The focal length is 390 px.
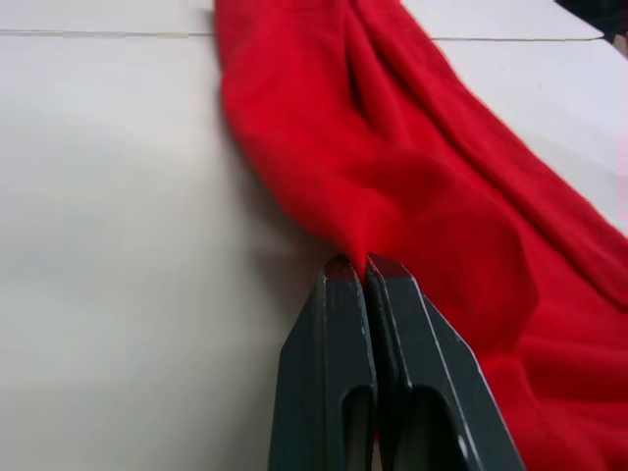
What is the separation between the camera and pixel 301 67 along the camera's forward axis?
172 millimetres

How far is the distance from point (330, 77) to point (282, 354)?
0.144m

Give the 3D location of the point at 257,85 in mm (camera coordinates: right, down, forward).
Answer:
(-22, -59, 152)

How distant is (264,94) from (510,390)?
129mm

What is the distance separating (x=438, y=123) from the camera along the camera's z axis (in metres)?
0.177

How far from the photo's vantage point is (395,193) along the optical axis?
4.57 inches

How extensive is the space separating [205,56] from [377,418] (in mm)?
164

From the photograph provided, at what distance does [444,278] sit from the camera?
3.81 inches

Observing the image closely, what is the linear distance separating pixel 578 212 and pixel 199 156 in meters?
0.156

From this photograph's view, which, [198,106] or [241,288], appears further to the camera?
[198,106]

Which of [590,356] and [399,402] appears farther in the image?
[590,356]

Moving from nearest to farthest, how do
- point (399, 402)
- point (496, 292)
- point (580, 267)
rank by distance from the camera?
1. point (399, 402)
2. point (496, 292)
3. point (580, 267)

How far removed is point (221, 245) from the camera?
0.360 feet

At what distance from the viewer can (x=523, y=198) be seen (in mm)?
156

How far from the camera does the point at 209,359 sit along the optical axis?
0.090 meters

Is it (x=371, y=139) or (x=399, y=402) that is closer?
(x=399, y=402)

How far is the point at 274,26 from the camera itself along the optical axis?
7.15 inches

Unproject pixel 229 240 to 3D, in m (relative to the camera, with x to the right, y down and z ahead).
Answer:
(-0.024, 0.002, 0.112)

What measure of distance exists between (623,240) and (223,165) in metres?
0.163

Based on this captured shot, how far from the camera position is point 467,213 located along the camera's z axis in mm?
116

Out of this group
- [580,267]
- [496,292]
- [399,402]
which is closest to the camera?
[399,402]

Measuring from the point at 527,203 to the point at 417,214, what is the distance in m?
0.072

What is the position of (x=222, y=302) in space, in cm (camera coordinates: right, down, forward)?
(-2.4, 1.8, 10.0)
